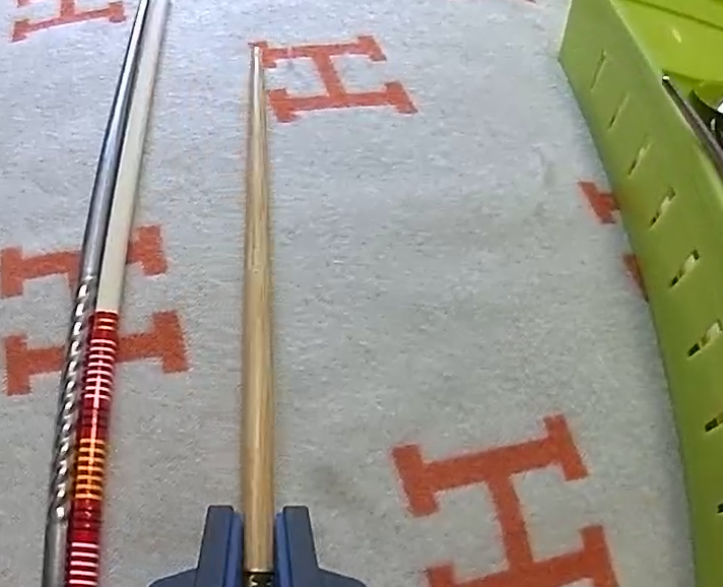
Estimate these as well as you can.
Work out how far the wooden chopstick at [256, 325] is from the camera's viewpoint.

Depth: 14.7 centimetres.

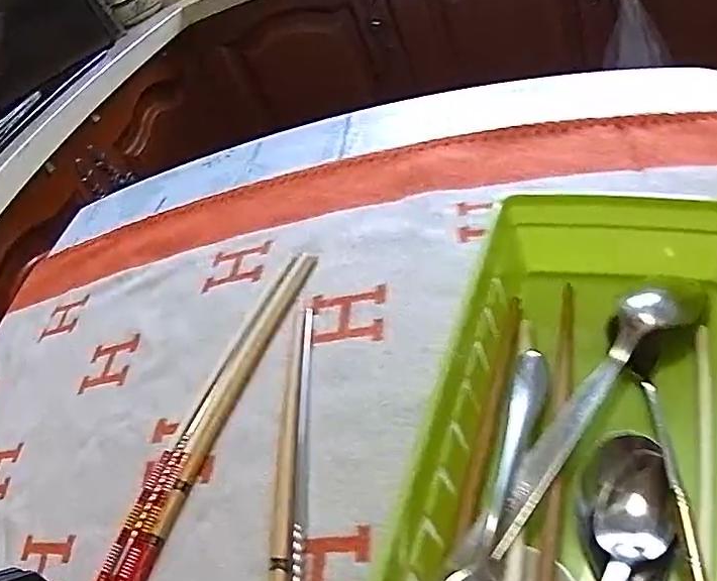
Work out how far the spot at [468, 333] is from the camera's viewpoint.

Depth: 24.2 centimetres.

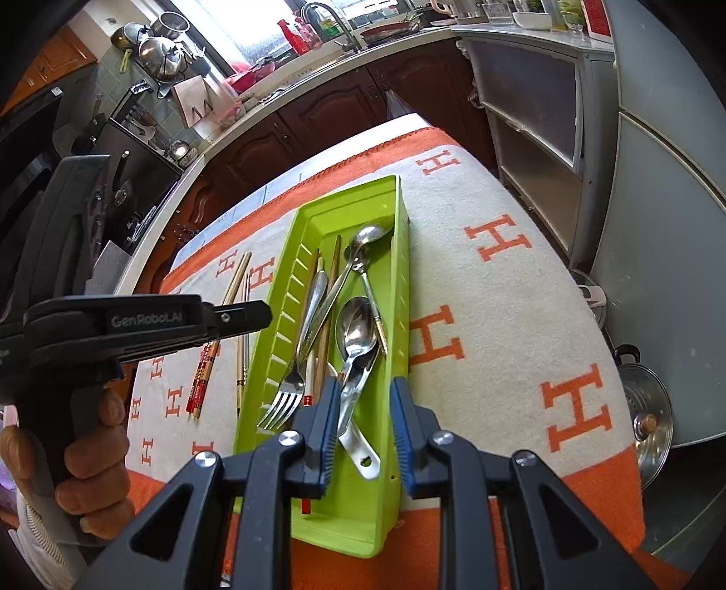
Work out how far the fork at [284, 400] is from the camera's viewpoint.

Depth: 20.2 centimetres.

